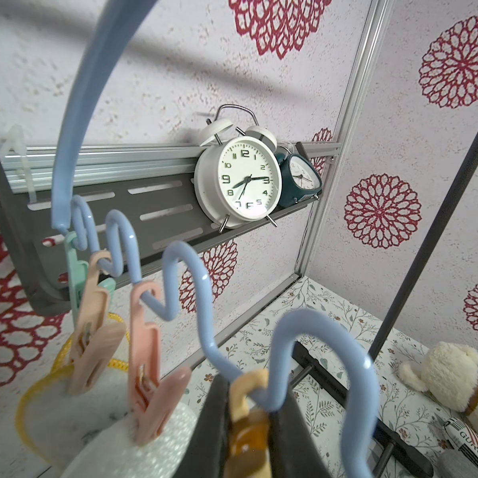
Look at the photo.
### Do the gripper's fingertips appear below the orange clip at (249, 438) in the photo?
No.

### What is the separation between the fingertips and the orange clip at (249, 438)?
0.025m.

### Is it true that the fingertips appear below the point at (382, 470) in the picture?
No.

